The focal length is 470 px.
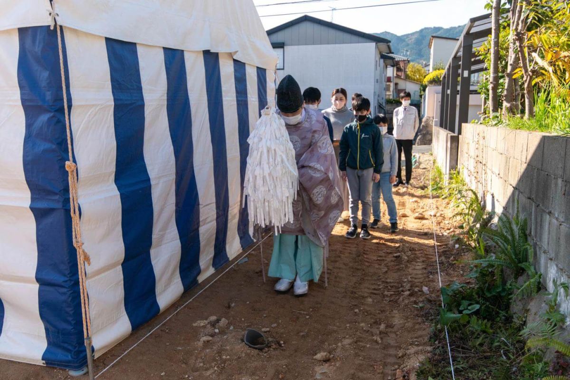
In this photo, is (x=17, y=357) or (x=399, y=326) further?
(x=399, y=326)

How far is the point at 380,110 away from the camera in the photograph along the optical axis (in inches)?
1103

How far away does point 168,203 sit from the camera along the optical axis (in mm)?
3693

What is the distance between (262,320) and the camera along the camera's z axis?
3.74 metres

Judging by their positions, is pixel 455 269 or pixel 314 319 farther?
pixel 455 269

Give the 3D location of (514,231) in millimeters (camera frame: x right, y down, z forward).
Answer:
(1771, 320, 3656)

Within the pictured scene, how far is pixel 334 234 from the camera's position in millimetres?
6027

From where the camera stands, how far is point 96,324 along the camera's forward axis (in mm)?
3000

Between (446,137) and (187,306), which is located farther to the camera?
(446,137)

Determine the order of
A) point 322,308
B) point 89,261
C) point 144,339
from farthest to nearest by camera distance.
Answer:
point 322,308
point 144,339
point 89,261

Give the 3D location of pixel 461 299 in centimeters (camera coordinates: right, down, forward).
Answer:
(136, 84, 364)

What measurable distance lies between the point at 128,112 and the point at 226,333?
173cm

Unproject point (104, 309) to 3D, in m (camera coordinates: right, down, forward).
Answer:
(-1.16, 0.77, 3.06)

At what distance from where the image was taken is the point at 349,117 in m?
6.23

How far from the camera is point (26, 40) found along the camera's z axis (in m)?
2.66

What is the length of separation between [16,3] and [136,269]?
5.93 feet

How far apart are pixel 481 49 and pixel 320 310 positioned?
18.6 feet

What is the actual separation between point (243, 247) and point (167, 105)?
2137 millimetres

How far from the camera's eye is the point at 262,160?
3.65 meters

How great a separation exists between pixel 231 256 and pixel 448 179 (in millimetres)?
4743

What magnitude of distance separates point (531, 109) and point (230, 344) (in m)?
3.66

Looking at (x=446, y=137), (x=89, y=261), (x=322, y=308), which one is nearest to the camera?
(x=89, y=261)

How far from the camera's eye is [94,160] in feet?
9.57
